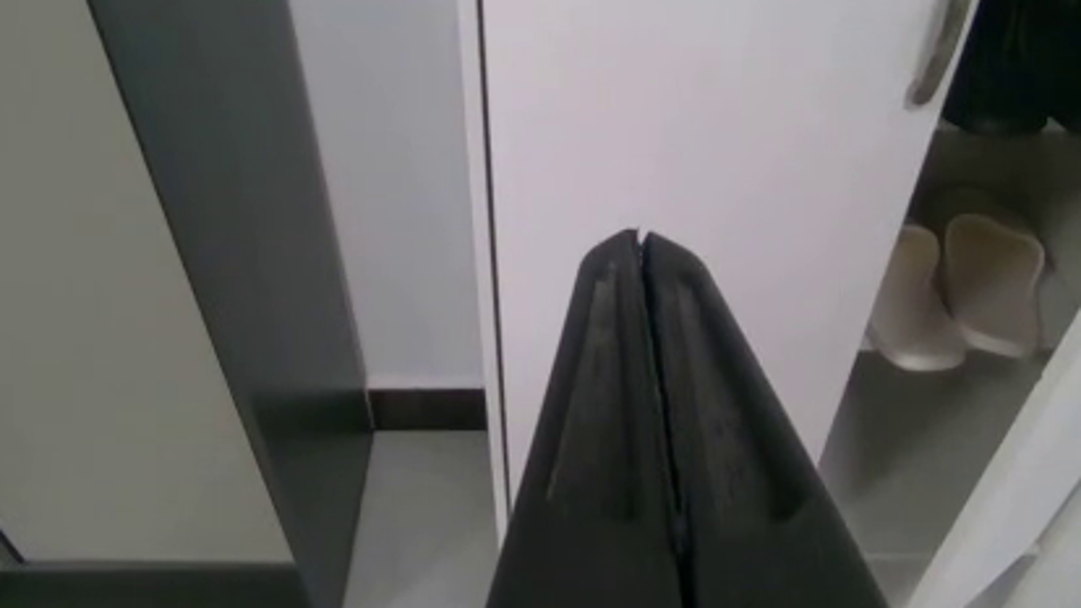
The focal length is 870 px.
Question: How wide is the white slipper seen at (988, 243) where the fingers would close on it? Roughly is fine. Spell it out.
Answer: Nine centimetres

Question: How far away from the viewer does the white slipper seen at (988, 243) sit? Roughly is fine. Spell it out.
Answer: Seventy-five centimetres

